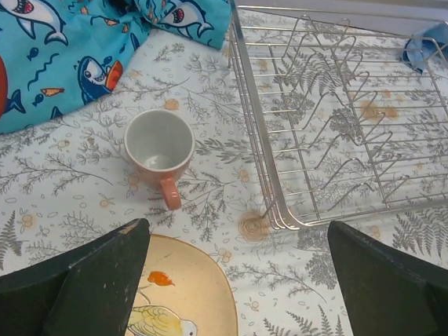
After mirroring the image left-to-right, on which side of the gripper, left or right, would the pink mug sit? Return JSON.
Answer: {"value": "right"}
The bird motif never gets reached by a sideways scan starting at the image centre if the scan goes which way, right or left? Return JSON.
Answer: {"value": "right"}
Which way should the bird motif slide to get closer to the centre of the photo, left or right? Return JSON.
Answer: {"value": "right"}
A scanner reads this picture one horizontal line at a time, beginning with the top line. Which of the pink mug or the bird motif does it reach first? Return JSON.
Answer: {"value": "the pink mug"}
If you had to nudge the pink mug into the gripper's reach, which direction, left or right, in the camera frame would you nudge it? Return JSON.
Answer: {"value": "right"}
